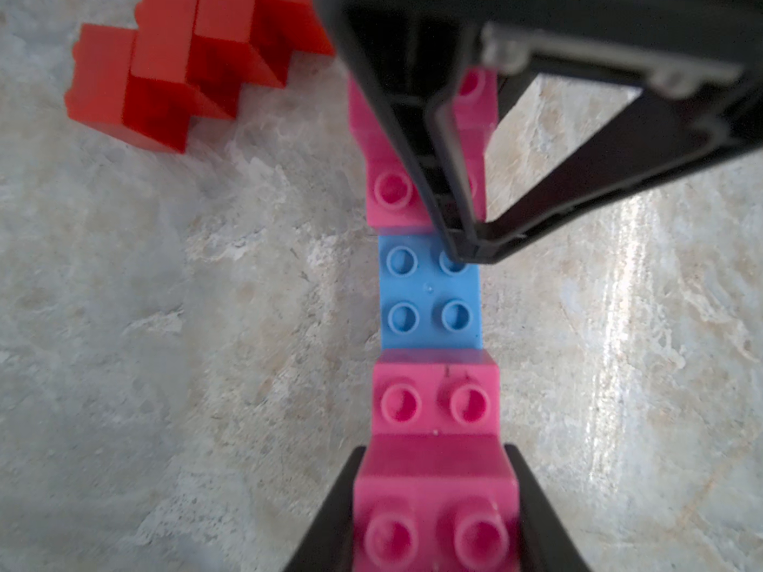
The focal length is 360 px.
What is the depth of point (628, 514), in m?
0.149
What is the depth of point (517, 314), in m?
0.151
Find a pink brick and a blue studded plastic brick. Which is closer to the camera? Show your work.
Pink brick: pixel (437, 487), depth ≈ 7.0 cm
Blue studded plastic brick: pixel (430, 286), depth ≈ 10.9 cm
Compare the depths: 7.0 < 10.9
Answer: pink brick
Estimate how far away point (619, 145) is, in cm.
6.6
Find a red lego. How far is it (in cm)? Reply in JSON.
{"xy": [113, 102], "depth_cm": 12.4}
